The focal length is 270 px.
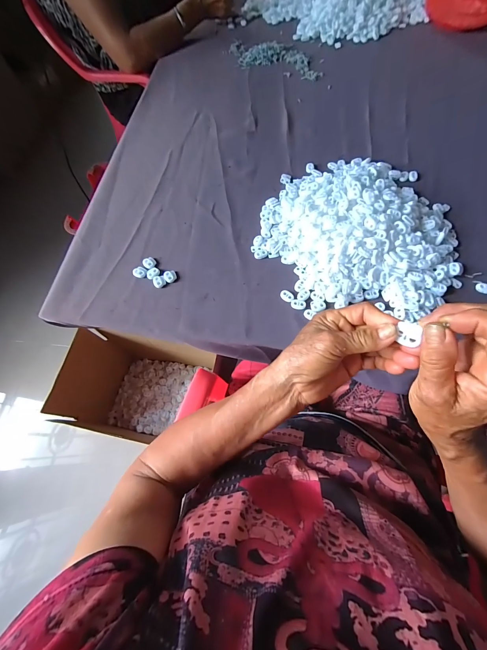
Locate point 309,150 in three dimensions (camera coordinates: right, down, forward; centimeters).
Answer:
(13.5, -36.0, 56.0)

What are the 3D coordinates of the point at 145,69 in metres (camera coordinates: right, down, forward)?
(-0.264, -0.688, 0.732)

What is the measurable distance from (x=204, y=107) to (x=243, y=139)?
0.507 ft

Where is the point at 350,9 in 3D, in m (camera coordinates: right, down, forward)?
(0.282, -0.834, 0.719)

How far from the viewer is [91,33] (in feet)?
2.29

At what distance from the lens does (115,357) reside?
2.775ft

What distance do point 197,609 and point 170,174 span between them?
631 millimetres

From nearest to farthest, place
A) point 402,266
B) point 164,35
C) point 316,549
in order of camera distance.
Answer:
point 316,549, point 402,266, point 164,35

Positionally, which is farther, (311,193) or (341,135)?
(341,135)

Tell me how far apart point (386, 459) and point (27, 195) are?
79.24 inches

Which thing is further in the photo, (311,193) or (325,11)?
(325,11)

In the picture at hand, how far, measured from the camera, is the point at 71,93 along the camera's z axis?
160.1 cm

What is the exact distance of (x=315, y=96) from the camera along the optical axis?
632mm

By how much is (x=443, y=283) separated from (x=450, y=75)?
569 millimetres

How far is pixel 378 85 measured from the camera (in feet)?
2.09

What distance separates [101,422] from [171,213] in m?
0.67

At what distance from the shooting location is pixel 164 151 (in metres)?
0.57

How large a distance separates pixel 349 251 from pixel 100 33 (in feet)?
2.79

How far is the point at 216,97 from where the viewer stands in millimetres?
648

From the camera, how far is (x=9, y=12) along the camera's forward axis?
1249 millimetres

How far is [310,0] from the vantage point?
2.528ft

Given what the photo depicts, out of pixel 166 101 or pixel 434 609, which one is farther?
pixel 166 101

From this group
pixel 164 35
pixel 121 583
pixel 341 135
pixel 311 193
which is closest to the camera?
pixel 121 583
